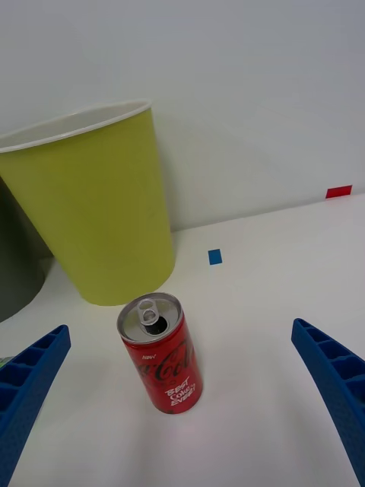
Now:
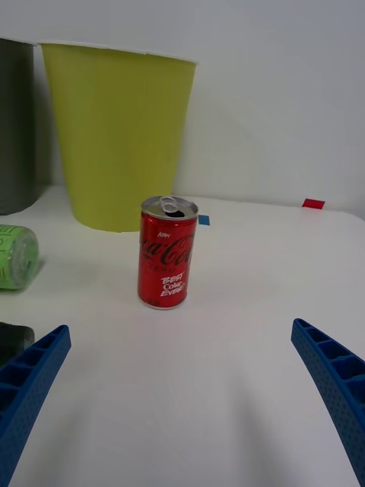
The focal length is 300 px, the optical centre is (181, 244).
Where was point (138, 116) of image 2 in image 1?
[101, 194]
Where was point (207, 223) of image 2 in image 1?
[219, 259]
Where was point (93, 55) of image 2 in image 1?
[27, 155]
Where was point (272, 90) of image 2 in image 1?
[252, 89]
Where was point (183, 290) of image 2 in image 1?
[196, 388]
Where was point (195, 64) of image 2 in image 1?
[148, 109]
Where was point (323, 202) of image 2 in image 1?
[350, 186]
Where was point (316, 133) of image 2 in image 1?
[319, 117]
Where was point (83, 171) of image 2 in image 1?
[68, 259]
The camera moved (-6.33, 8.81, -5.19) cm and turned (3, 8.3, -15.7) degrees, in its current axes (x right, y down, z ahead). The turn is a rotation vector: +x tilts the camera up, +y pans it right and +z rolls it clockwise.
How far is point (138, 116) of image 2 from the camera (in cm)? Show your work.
Same point in image 1: (101, 194)
Lens distortion: small
Corrected for the turn = (101, 194) rotated by (-3, -8.3, 15.7) degrees = (69, 181)
Parallax in x = 69 - 138 = -69 px
Pixels from centre = 69 - 181 = -112 px
Depth = (focal length * move right - pixels from centre * move ahead) / parallax = (300 * (-6.33) - (-112) * (-5.19)) / (-69) = (-1899 - 581.28) / (-69) = -2480.28 / (-69) = 35.9 cm
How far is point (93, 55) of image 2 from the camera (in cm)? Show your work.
Same point in image 1: (27, 155)
Lens distortion: small
Corrected for the turn = (27, 155) rotated by (-3, -8.3, 15.7) degrees = (2, 118)
Parallax in x = 2 - 93 = -91 px
Pixels from centre = 2 - 181 = -179 px
Depth = (focal length * move right - pixels from centre * move ahead) / parallax = (300 * (-6.33) - (-179) * (-5.19)) / (-91) = (-1899 - 929.01) / (-91) = -2828.01 / (-91) = 31.1 cm
